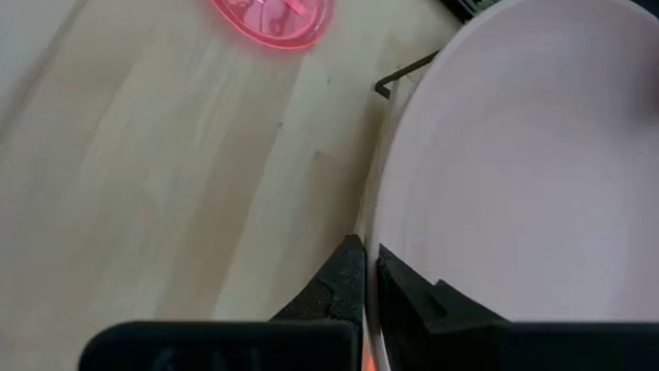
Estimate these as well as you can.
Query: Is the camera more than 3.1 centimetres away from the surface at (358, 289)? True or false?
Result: true
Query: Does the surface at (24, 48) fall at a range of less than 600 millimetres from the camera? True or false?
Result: true
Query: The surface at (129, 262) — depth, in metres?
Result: 0.277 metres
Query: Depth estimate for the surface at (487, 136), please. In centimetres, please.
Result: 13.6 centimetres
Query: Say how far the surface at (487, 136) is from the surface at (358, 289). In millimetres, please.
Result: 94 millimetres
